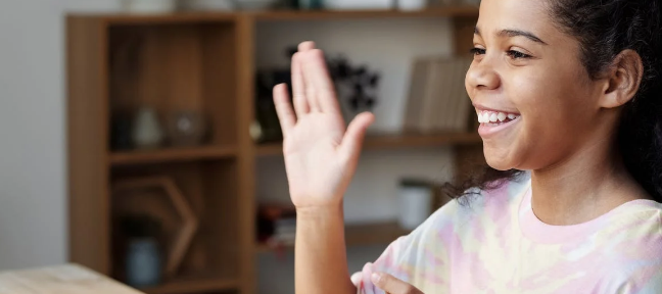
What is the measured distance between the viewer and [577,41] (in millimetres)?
1222

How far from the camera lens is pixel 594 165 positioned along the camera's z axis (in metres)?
1.26

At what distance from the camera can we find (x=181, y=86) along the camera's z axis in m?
3.41

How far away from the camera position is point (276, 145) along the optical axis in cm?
327

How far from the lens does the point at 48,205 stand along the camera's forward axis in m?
3.29

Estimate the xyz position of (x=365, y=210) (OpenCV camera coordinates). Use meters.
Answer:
(0.11, 0.21, 3.72)

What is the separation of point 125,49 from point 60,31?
19cm

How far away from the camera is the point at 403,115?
3.70 m

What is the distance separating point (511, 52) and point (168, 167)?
228 cm

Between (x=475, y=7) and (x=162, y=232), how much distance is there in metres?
1.18

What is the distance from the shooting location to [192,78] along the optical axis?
3.43m

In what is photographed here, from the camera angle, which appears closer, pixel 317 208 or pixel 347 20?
pixel 317 208

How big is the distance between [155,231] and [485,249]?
210 cm

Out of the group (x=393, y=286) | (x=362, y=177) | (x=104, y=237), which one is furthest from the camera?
(x=362, y=177)

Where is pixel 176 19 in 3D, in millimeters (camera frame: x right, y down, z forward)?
(-431, -354, 3141)

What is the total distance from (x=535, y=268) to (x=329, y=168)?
0.27 metres

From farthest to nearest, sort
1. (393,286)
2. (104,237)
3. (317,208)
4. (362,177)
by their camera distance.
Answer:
(362,177), (104,237), (317,208), (393,286)

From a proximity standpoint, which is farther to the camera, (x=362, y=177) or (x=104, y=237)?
(x=362, y=177)

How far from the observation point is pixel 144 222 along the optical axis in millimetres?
3312

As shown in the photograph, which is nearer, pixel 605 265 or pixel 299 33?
pixel 605 265

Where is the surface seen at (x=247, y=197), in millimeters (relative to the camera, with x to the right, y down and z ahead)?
(-238, 145, 3230)

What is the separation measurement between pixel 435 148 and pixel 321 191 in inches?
98.2

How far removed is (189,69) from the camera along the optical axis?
11.2ft
